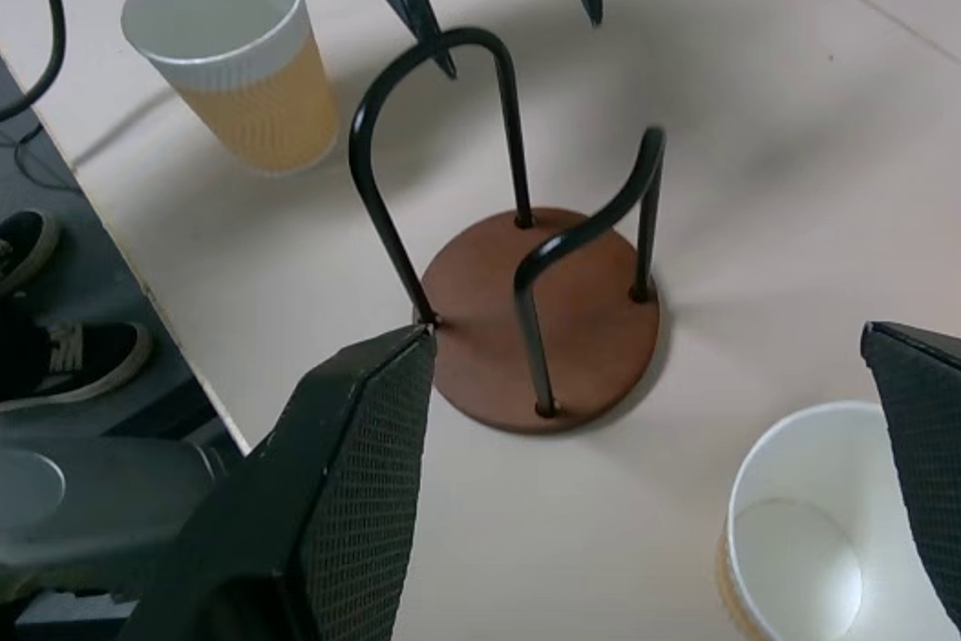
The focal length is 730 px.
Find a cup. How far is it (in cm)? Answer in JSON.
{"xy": [214, 15], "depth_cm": 33.3}
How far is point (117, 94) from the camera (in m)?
0.39
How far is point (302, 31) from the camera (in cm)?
31.2
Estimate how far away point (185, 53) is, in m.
0.33
